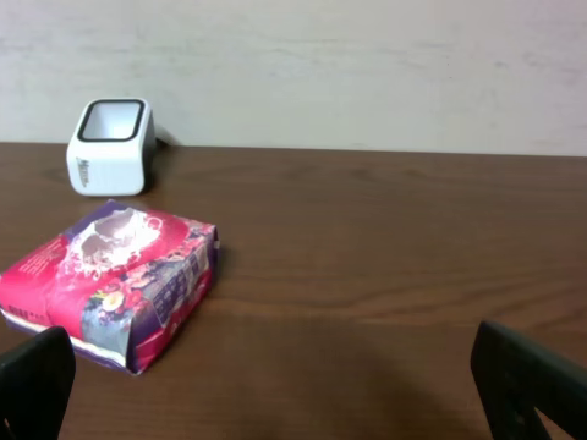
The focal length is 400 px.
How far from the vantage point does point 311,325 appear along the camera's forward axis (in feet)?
1.025

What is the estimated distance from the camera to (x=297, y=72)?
55.2 centimetres

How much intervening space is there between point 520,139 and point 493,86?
10.1 cm

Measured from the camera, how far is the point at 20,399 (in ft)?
0.231

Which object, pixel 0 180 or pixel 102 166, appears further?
pixel 0 180

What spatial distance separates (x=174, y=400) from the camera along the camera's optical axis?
25.2 centimetres

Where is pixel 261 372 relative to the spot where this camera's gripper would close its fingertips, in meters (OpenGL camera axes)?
(-0.016, -0.071, -0.179)

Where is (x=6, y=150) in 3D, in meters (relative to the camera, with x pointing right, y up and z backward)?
(-0.437, 0.105, -0.571)

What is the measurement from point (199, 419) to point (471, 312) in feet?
0.746

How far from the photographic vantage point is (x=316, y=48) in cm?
53.5

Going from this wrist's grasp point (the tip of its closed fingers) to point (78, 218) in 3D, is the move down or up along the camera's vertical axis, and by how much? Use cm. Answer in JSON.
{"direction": "up", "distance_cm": 3.7}

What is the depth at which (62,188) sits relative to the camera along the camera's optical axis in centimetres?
47.9

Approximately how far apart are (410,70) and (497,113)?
0.149m

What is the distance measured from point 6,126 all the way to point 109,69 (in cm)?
20.1

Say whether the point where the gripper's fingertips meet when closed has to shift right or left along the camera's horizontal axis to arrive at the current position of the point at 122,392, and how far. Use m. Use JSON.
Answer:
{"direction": "left", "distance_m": 0.106}

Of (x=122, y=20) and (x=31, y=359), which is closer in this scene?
(x=31, y=359)

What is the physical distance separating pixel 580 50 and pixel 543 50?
0.048m

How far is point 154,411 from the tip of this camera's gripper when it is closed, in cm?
19.2

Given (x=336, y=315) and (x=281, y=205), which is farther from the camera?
(x=281, y=205)

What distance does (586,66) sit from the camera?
0.562 metres

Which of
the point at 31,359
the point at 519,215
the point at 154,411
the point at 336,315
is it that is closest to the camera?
the point at 31,359

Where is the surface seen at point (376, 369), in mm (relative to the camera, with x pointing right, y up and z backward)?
(57, -104, -280)

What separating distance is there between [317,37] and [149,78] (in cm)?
24.0

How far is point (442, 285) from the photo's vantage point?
1.179 feet

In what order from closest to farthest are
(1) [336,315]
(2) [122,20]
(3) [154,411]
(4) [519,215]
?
(3) [154,411] < (1) [336,315] < (4) [519,215] < (2) [122,20]

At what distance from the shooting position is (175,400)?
25.2 centimetres

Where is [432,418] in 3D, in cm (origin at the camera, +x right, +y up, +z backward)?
(8.6, -12.4, -25.2)
